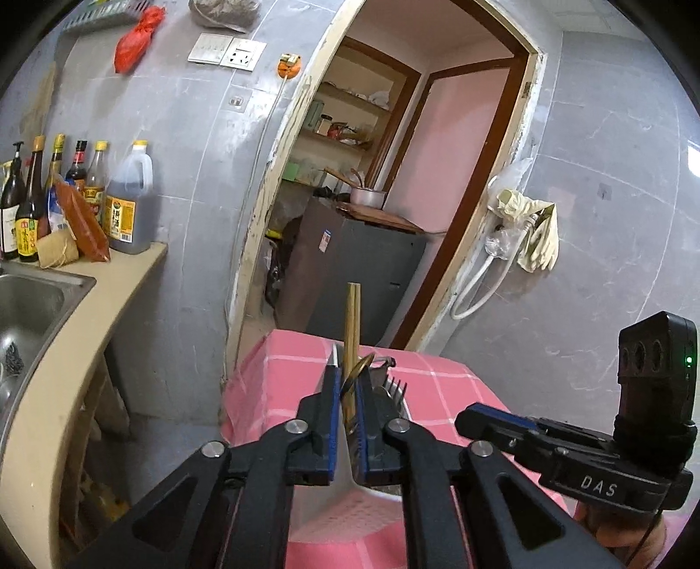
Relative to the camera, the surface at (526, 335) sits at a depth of 30.1in.
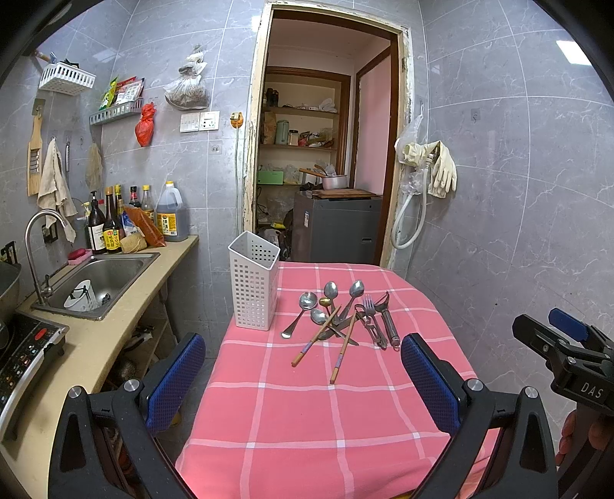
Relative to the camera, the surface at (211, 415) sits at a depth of 10.0in.
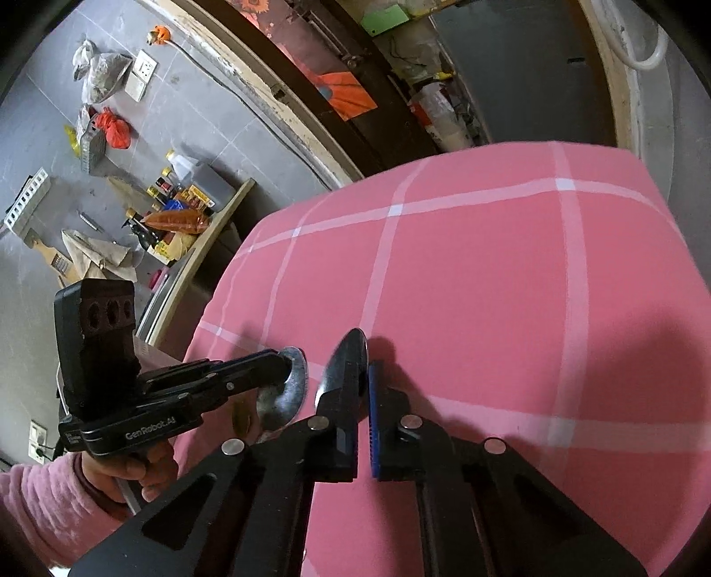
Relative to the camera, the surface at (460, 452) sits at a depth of 2.7in.
